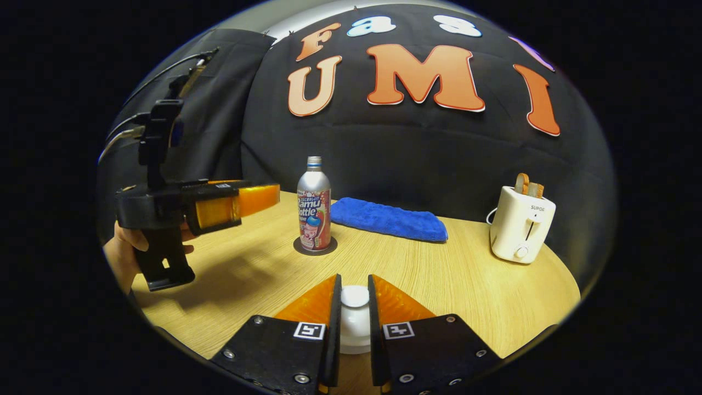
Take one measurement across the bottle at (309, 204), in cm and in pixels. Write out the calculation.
Actual size ≈ 5.9 cm
Edges: (298, 204), (330, 204)
Size in pixels = 330 - 298 = 32 px
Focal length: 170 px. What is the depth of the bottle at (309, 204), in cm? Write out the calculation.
Depth = focal length · actual size / size in pixels = 170 · 5.9 / 32 = 31.3 cm
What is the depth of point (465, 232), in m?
0.429
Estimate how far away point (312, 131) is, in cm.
61.6
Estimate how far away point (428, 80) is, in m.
0.365
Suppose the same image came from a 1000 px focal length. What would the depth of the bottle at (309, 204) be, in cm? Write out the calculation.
Depth = focal length · actual size / size in pixels = 1000 · 5.9 / 32 = 184.4 cm
